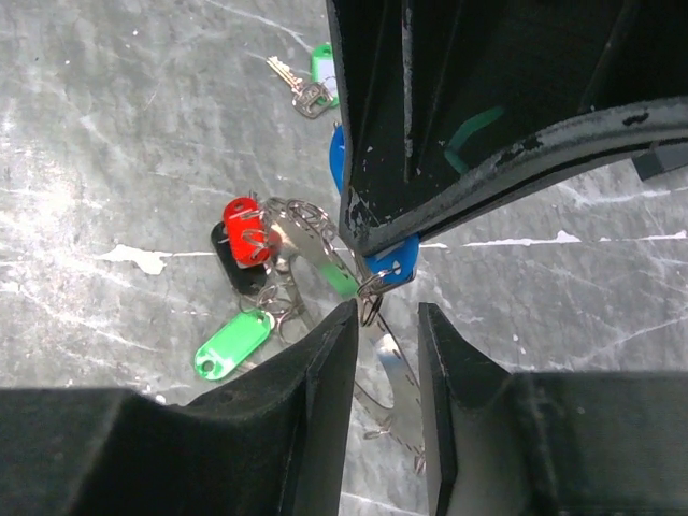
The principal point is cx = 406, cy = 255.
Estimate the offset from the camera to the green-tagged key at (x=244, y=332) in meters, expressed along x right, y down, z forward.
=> (-0.095, 0.045, 0.275)
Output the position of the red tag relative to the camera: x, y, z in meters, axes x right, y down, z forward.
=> (-0.094, -0.012, 0.276)
